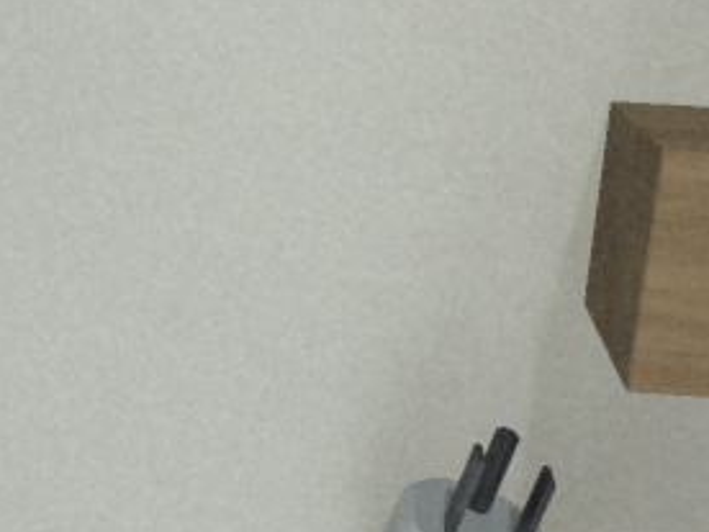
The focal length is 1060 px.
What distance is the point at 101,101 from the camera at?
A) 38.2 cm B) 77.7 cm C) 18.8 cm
C

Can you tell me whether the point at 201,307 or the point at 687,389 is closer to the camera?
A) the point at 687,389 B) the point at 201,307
A

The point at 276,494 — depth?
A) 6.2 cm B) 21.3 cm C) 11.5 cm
B

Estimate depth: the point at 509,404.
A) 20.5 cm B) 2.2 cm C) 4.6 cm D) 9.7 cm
A

